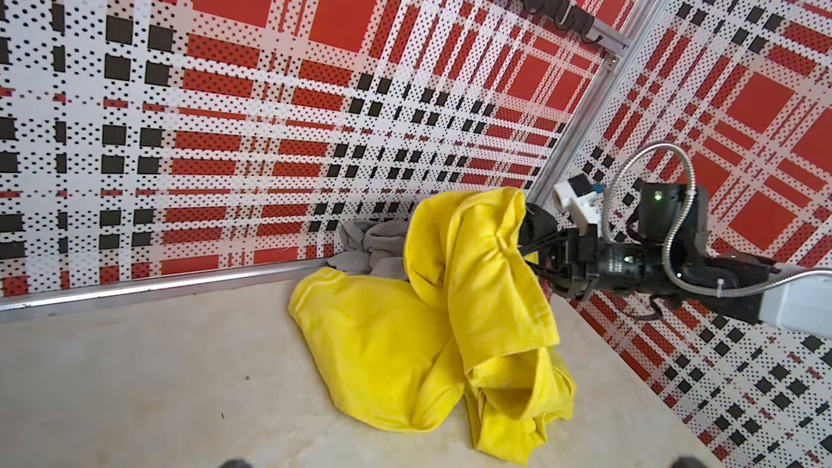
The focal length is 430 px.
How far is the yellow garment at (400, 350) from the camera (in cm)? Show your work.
Physical size ≈ 28.1 cm
Edge pixels: (320, 373), (550, 310)
Apparent size = √((550 − 320)² + (373 − 310)²) = 238 px
Depth = focal length × physical size / apparent size = 430 × 28.1 / 238 = 50.8 cm
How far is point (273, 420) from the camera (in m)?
0.452
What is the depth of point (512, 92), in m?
0.740
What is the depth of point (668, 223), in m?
0.485
